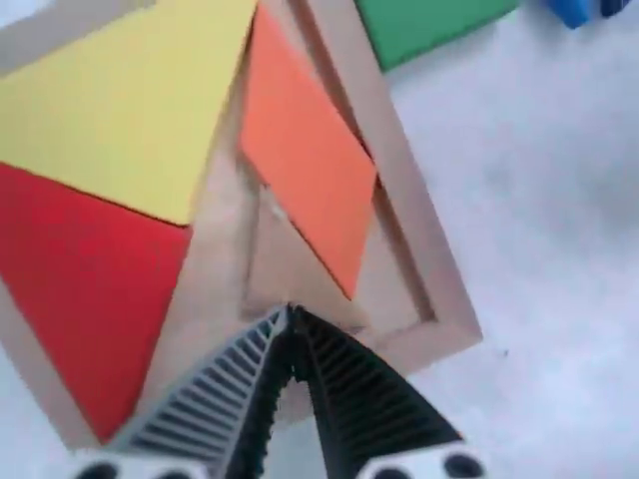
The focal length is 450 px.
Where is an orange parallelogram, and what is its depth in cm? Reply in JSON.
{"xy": [306, 165], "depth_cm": 10.8}
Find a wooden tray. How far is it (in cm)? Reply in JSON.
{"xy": [405, 205], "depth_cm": 11.1}
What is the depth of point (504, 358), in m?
0.13
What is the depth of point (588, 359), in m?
0.13
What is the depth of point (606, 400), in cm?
13.1
